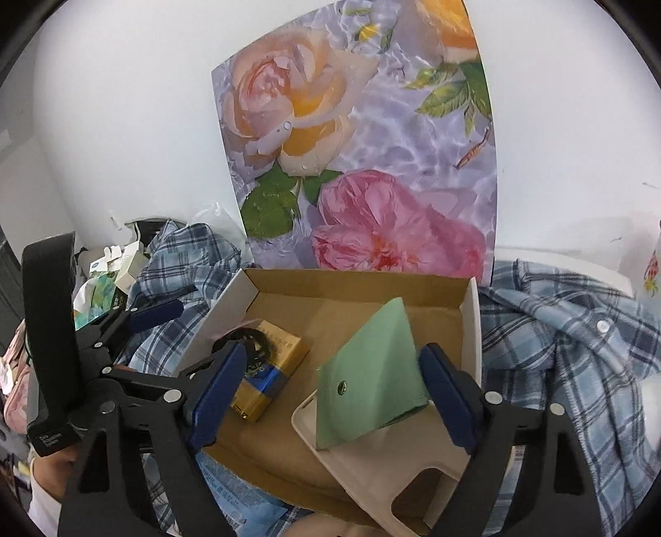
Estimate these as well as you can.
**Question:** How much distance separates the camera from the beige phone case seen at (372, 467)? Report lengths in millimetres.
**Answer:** Depth: 113 mm.

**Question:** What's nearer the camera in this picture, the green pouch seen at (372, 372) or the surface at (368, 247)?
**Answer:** The green pouch seen at (372, 372) is in front.

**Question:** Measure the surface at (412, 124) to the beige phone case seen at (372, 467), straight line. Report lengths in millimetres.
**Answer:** Best guess: 236 mm.

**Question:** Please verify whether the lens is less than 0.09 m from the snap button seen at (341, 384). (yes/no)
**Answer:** No.

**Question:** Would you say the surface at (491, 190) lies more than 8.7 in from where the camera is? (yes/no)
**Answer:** No.

